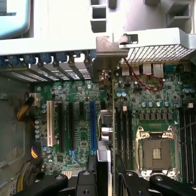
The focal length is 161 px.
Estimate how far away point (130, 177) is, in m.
0.092
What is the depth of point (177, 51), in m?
0.218
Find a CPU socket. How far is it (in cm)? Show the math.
Pixel: (157, 153)
Endpoints: (136, 153), (177, 152)
Size in the image = √((177 − 136)² + (153 − 152)²) = 41 px
Physical size ≈ 7.6 cm
Depth = focal length × physical size ÷ size in the image = 161 × 7.6 ÷ 41 = 29.8 cm
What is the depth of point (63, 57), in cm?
19.4
